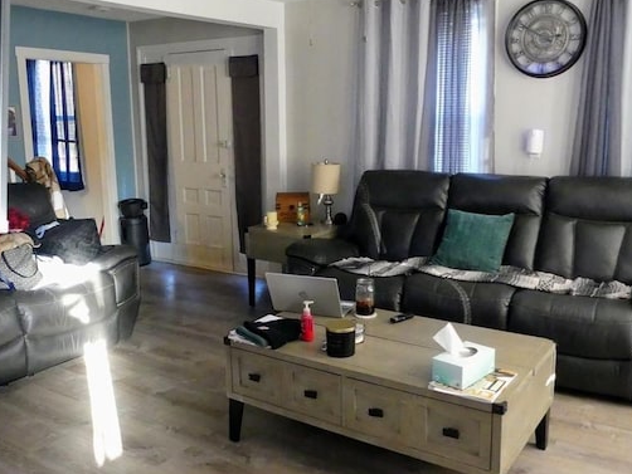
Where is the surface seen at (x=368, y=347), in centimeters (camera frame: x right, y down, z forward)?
(21, 44, 258)

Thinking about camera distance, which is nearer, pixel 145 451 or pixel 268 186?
pixel 145 451

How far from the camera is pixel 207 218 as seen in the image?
5.90 m

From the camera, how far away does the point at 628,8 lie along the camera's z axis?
3.65 m

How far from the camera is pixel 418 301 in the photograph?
354cm

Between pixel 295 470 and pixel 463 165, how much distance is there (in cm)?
248

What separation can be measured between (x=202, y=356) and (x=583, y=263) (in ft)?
7.39

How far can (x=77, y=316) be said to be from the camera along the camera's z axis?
143 inches

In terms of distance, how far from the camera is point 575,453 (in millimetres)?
2710

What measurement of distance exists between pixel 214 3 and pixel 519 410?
338cm

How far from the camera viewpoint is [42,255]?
3.82 metres

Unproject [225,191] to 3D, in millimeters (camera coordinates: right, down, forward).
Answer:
(-803, -405, 5725)

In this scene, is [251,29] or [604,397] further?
[251,29]

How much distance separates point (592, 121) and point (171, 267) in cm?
387

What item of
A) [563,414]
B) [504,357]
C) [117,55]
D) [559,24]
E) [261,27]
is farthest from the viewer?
[117,55]

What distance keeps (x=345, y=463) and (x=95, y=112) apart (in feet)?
14.7

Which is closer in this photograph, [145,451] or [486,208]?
[145,451]

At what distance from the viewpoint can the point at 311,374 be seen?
2491 mm

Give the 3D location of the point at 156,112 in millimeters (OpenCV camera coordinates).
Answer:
(-1489, -1165, 5979)

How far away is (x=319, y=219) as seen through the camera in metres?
5.07

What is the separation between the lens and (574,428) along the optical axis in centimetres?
293

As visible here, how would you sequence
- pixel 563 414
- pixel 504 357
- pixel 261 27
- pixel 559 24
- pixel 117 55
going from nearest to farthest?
1. pixel 504 357
2. pixel 563 414
3. pixel 559 24
4. pixel 261 27
5. pixel 117 55

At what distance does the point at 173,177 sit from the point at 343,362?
158 inches
